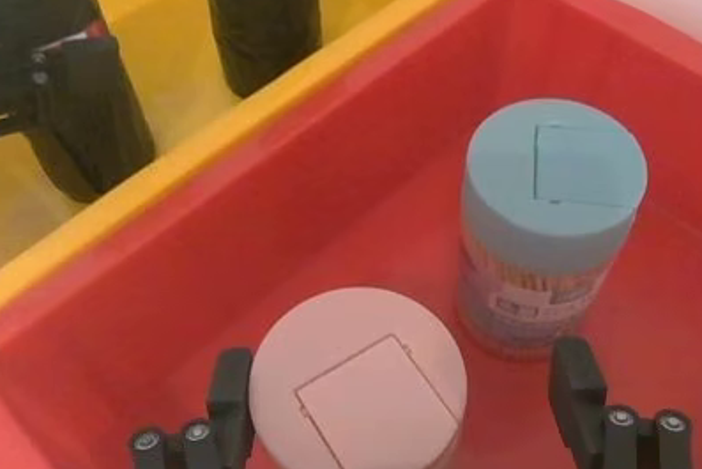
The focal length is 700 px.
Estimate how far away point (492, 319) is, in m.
0.219
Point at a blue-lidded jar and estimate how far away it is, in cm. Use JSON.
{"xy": [549, 190], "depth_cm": 17.9}
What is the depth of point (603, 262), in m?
0.188
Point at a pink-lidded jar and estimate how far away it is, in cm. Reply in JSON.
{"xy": [359, 392], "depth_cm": 15.0}
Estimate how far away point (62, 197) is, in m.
0.297
